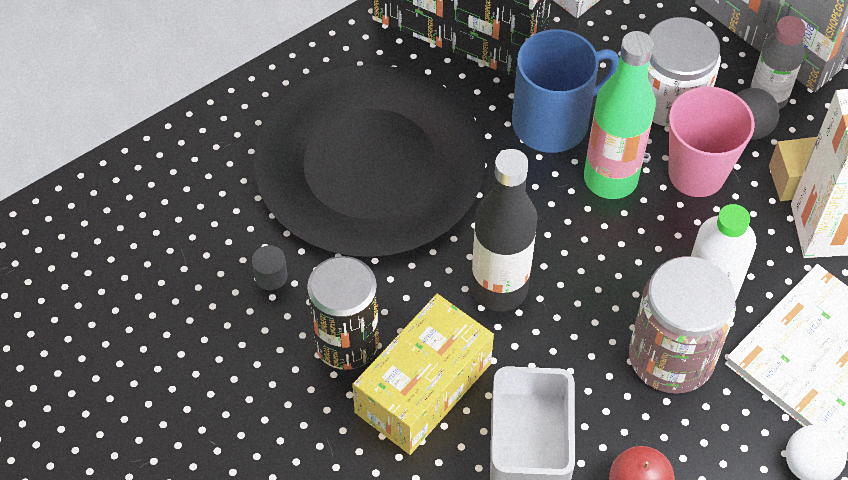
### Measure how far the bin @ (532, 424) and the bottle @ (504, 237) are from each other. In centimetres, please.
Approximately 20 cm.

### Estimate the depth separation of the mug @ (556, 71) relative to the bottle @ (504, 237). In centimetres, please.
Approximately 24 cm.

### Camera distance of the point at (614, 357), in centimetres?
Approximately 154 cm.

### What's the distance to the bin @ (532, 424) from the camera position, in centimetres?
Approximately 150 cm.

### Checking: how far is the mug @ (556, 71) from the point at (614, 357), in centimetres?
Approximately 34 cm.

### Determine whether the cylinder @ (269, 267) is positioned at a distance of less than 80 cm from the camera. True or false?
False.

